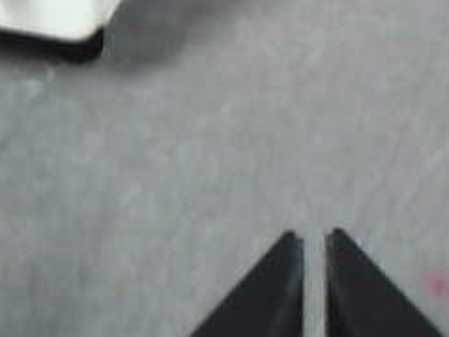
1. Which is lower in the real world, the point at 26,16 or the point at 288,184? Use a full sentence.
The one that's lower is the point at 288,184.
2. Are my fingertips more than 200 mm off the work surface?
nope
